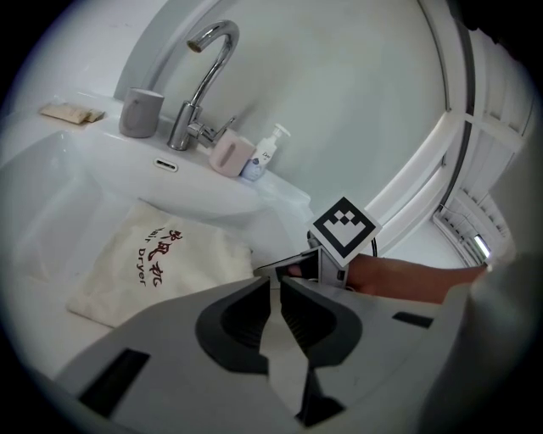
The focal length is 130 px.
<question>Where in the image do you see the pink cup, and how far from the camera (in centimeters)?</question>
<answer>(228,154), 25.1 cm</answer>
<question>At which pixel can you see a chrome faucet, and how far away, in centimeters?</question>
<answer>(184,124), 20.3 cm</answer>
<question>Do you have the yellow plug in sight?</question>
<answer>No.</answer>
